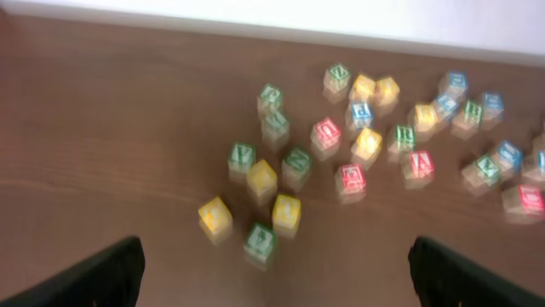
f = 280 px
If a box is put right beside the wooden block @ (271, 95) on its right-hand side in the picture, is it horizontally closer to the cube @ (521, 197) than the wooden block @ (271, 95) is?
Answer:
Yes
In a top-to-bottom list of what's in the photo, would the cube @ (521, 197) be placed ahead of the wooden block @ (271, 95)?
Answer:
No
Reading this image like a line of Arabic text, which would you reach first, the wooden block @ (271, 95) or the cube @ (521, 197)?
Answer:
The cube
